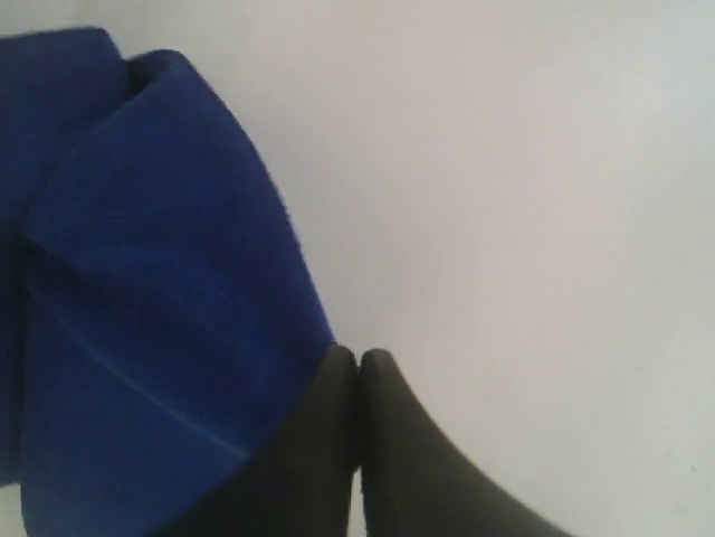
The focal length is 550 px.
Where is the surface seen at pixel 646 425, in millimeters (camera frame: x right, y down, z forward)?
(189, 117, 361)

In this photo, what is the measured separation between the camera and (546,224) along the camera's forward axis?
358mm

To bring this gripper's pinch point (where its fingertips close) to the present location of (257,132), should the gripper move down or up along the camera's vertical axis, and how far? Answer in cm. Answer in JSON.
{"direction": "up", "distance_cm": 10.1}

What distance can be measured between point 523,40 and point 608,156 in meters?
0.093

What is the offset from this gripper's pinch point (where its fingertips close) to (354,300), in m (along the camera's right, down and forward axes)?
(0.000, 0.003, 0.223)

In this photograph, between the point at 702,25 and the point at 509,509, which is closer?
the point at 509,509

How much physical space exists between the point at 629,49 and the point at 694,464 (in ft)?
0.907

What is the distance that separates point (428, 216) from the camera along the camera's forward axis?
35.0 centimetres

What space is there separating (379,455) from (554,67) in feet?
1.122

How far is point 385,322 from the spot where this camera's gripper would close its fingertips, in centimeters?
22.6

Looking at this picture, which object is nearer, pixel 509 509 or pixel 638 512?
pixel 509 509

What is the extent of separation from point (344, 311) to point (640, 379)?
19.9 centimetres

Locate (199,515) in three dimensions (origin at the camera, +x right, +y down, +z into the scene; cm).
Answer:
(-1.7, 3.0, 6.2)

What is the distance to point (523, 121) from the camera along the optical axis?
14.12 inches

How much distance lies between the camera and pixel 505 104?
358mm

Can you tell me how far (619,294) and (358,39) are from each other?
9.27 inches

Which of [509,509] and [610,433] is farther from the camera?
[610,433]

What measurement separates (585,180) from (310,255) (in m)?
0.186

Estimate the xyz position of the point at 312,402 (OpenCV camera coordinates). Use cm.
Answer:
(-0.7, 2.6, 9.2)

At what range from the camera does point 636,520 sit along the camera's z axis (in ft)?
1.177

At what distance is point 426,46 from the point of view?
35.3 cm

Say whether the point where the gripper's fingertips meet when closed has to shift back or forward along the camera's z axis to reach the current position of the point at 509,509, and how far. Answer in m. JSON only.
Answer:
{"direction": "back", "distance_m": 0.055}

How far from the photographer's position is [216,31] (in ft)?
1.114

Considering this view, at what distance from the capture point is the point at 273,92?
1.122ft

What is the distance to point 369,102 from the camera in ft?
1.143
